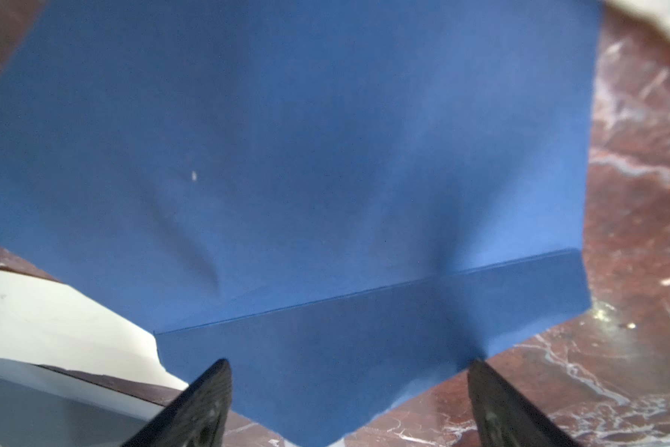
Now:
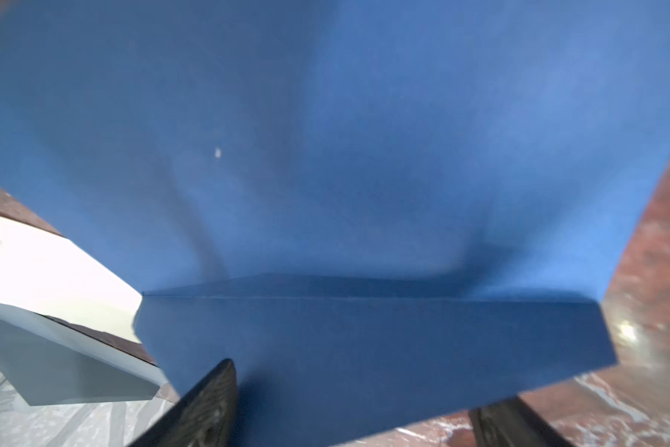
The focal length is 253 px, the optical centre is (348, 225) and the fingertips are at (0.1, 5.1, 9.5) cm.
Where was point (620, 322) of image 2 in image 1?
[600, 323]
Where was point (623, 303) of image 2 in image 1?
[601, 309]
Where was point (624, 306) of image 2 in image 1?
[602, 311]
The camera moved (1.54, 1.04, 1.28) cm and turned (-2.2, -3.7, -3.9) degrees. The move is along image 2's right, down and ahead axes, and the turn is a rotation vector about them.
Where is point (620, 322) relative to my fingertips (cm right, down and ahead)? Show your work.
Same point in image 1: (600, 323)
Lens distortion: small, but non-square pixels can throw off triangulation
Depth ≈ 8.3 cm
Right of the camera ≈ 8.9 cm
Down from the camera ≈ 3.0 cm
Offset = (right, down, depth) − fingertips = (8.9, 3.0, 8.3) − (0.1, 5.1, 9.5) = (8.8, -2.1, -1.2) cm
Between the fingers? no
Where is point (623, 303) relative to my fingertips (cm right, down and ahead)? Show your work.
Same point in image 1: (601, 309)
Lens distortion: small
Corrected for the turn = (601, 309) rotated by (2.2, 3.7, 3.9) degrees = (625, 322)
Disparity in y = 322 − 303 = 19 px
Pixels from centre = 322 − 225 = 97 px
Depth = (focal length × move down − pixels from centre × move ahead) / disparity = (253 × 1.04 − 97 × 1.28) / 19 = (263.12 − 124.16) / 19 = 138.96 / 19 = 7.3 cm
Right of the camera ≈ 8.0 cm
Down from the camera ≈ 2.1 cm
Offset = (right, down, depth) − fingertips = (8.0, 2.1, 7.3) − (0.1, 5.1, 9.5) = (7.9, -3.0, -2.2) cm
Between the fingers? no
